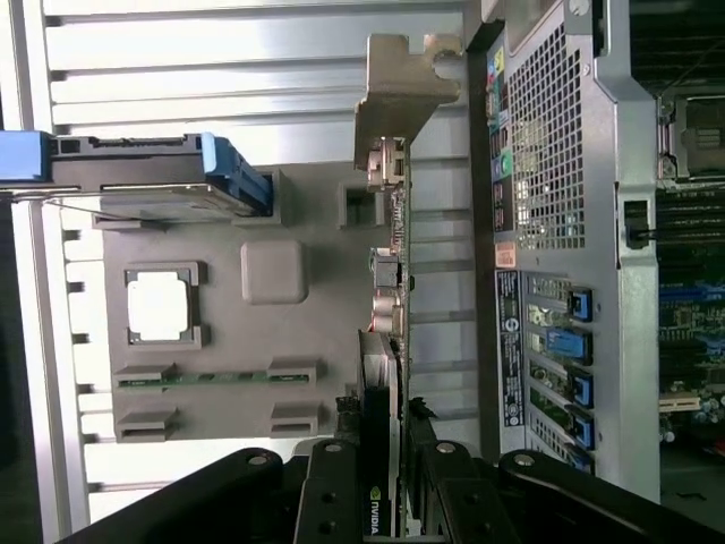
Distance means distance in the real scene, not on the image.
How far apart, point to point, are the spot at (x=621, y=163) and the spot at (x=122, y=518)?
20.1 centimetres

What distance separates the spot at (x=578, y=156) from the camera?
21.0 centimetres

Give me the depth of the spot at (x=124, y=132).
34.1 centimetres

